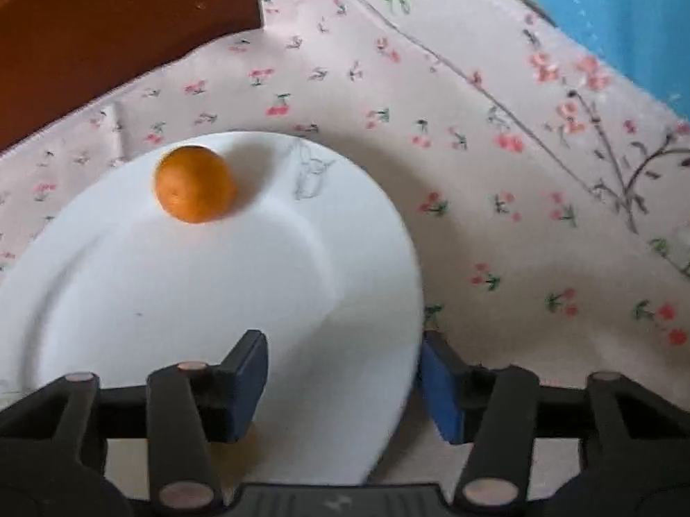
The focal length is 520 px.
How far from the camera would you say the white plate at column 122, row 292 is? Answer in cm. Roughly 21.5 centimetres from the viewpoint.
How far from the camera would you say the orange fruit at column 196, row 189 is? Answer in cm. Roughly 21.5 centimetres from the viewpoint.
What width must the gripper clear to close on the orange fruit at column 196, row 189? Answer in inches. Somewhere near 1.4 inches.
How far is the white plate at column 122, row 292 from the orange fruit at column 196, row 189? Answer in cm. Roughly 5.8 centimetres in a straight line.
